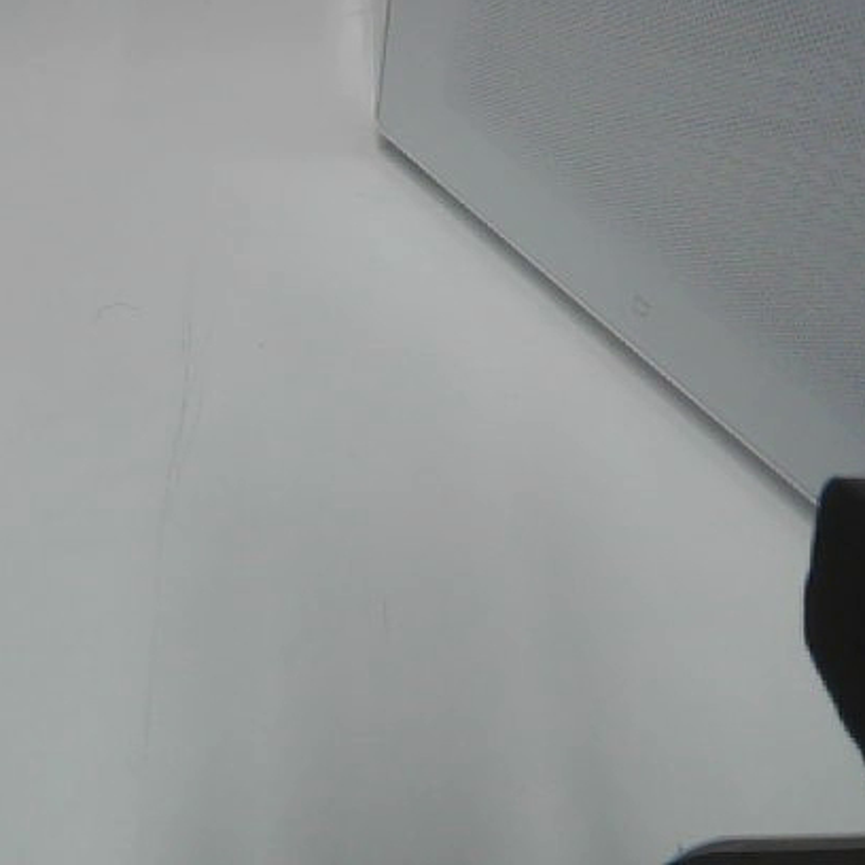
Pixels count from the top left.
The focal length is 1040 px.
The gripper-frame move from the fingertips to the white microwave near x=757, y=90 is 5.0in to the right, 0.6in up and 10.2in forward.
